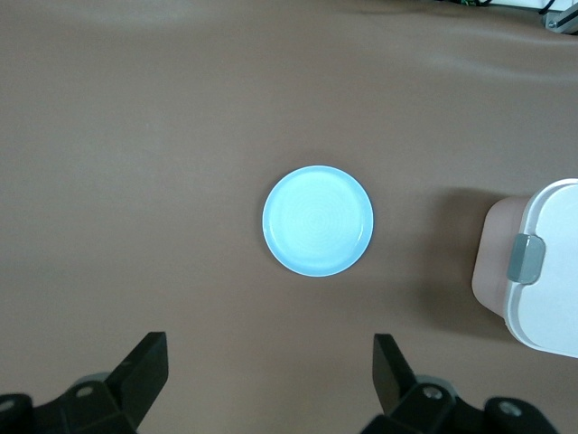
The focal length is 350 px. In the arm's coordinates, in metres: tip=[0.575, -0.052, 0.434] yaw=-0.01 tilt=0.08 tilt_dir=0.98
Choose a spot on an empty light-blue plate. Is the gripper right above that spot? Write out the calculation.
Empty light-blue plate: pixel (317, 221)
Spot straight below the gripper: (275, 253)
Error right in the image ≈ 0.072 m
Error up in the image ≈ 0.051 m
Image right, in the arm's axes = (cos(yaw), sin(yaw)) = (cos(-0.01), sin(-0.01)) = (1.000, -0.010)
Image up, in the arm's axes = (-sin(yaw), cos(yaw)) = (0.010, 1.000)
Move = error right × image right + error up × image up = 0.072 × (1.000, -0.010) + 0.051 × (0.010, 1.000) = (0.073, 0.050) m
Goal = tip + move = (0.575, -0.052) + (0.073, 0.050) = (0.648, -0.002) m
Distance to move = √(0.073² + 0.050²) = 0.088 m
Lined up (within 0.02 m)? 0.088 ≥ 0.02, so no
